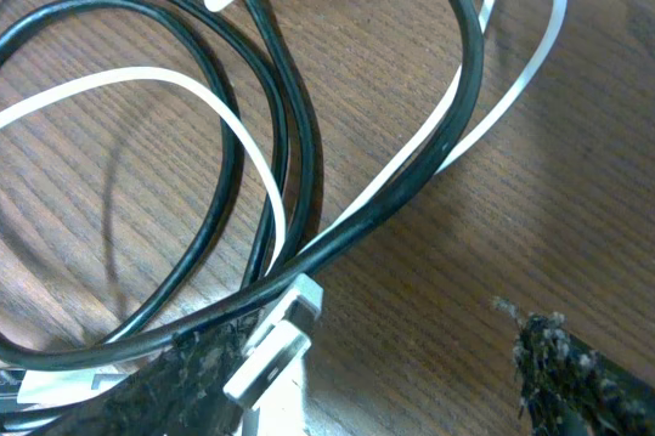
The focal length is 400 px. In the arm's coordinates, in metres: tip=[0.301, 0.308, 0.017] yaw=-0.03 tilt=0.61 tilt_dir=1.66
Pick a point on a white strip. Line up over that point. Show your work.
White strip: pixel (134, 73)
Where the gripper would land: (375, 346)
Gap right in the picture ~ -0.086 m
Gap up in the picture ~ 0.090 m
Picture right, in the arm's axes = (cos(yaw), sin(yaw)) = (cos(-0.03), sin(-0.03)) = (1.000, -0.030)
Picture up, in the arm's axes = (-sin(yaw), cos(yaw)) = (0.030, 1.000)
Move = gap right * picture right + gap up * picture up = -0.086 * (1.000, -0.030) + 0.090 * (0.030, 1.000) = (-0.083, 0.093) m
Goal = tip + move = (0.301, 0.308) + (-0.083, 0.093) = (0.218, 0.401) m
Distance to move = sqrt((-0.083)**2 + 0.093**2) = 0.125 m
Lined up already (within 0.02 m)? 0.125 >= 0.02, so no
